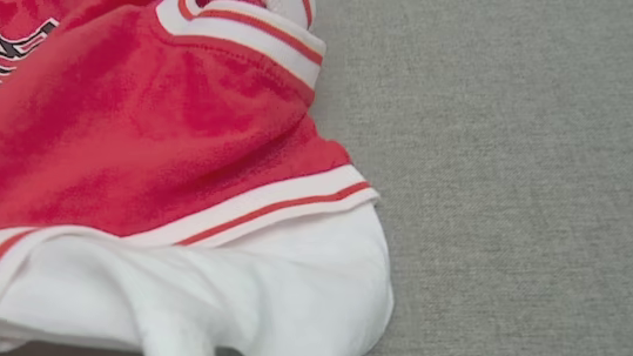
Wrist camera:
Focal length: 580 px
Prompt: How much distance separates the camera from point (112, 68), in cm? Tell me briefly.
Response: Seen from the camera, point (112, 68) lies at a depth of 21.9cm.

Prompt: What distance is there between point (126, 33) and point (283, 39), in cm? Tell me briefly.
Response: Straight-line distance, point (126, 33) to point (283, 39): 6.1cm.

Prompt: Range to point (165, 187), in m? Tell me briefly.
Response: Point (165, 187) has a depth from the camera of 0.195m.

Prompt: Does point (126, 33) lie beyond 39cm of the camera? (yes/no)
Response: No.

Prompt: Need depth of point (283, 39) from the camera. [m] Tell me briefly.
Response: The range from the camera to point (283, 39) is 0.238m.

